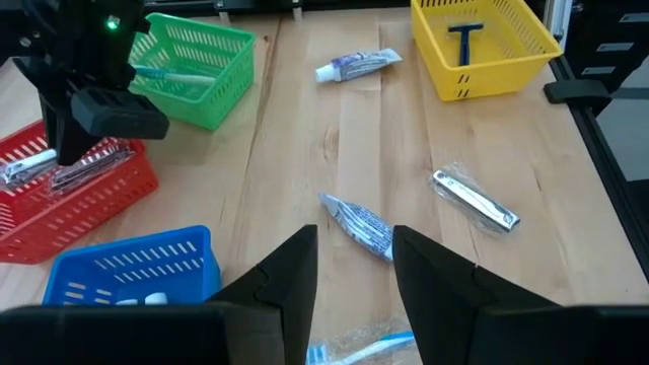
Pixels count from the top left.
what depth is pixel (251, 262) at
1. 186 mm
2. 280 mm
2. 280 mm

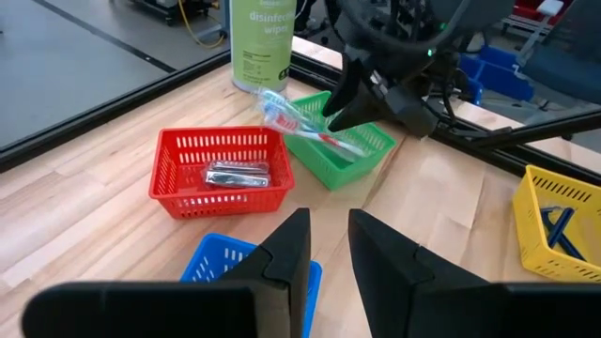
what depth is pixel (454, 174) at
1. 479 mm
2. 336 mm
1. 479 mm

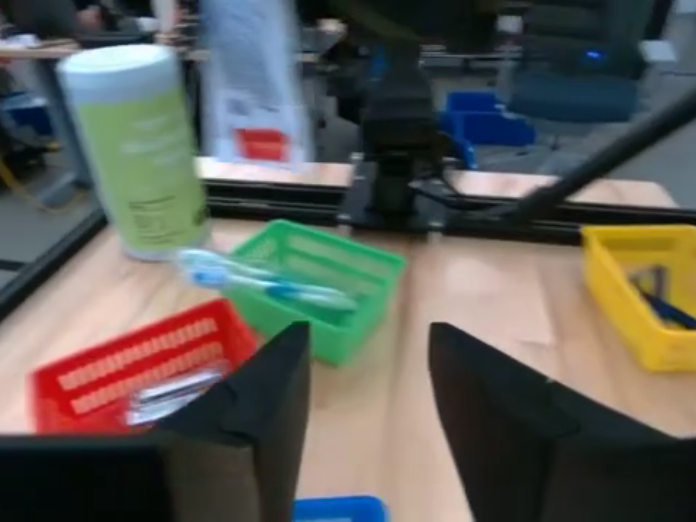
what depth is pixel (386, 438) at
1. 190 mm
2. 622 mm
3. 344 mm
3. 344 mm

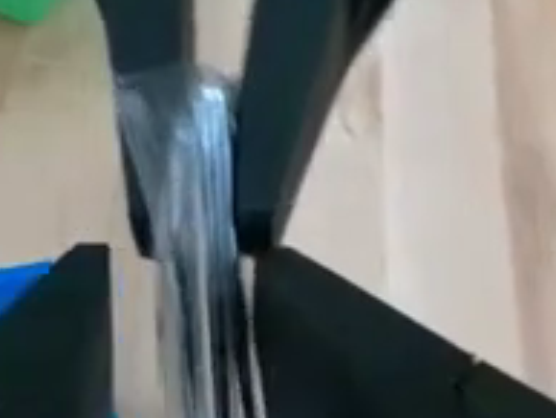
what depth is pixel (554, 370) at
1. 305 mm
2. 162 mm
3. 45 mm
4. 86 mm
1. 305 mm

